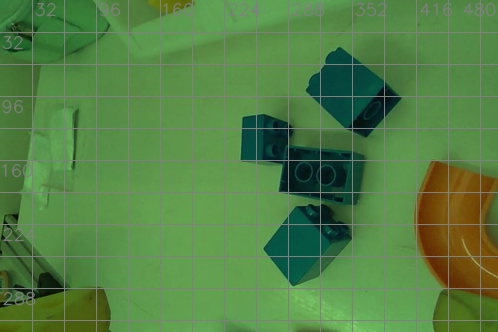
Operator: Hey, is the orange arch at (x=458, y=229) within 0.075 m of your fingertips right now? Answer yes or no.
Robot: no
